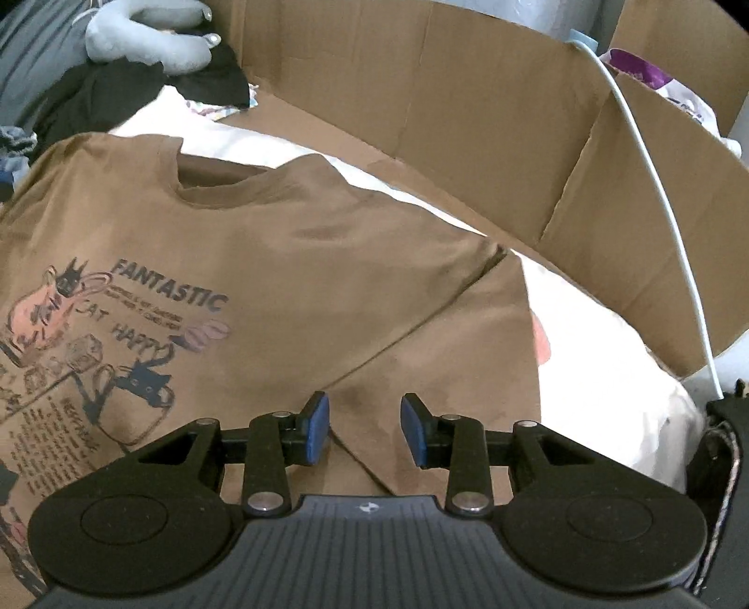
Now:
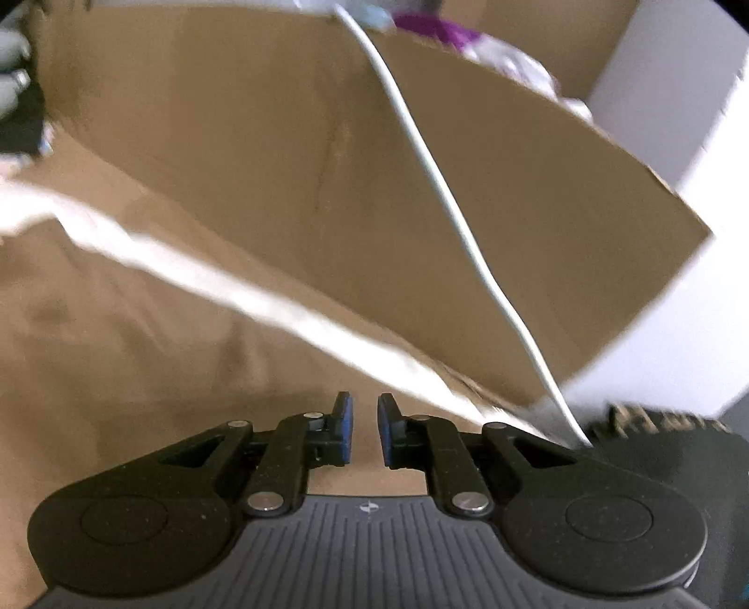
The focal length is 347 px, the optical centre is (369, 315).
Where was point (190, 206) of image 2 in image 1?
[432, 174]
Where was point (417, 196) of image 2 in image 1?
[636, 197]
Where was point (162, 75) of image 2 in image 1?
[405, 58]
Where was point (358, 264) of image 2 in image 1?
[584, 241]
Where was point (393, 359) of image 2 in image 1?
[608, 315]
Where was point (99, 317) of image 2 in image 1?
[389, 248]
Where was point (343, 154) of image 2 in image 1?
[585, 156]
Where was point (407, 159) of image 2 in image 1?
[632, 170]
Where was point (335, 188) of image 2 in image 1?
[576, 180]
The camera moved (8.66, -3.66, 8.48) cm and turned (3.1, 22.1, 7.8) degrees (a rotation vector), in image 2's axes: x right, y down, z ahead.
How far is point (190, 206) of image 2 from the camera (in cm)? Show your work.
In image 1: (432, 174)
Lens distortion: too large to triangulate
Depth ≈ 31.6 cm
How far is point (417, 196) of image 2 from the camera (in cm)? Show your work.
In image 1: (636, 197)
Lens distortion: too large to triangulate
Depth ≈ 21.5 cm
